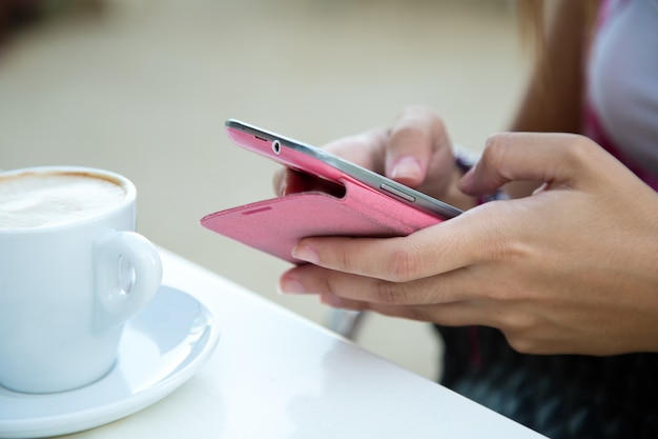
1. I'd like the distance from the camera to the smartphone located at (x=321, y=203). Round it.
Estimated at 53 centimeters.
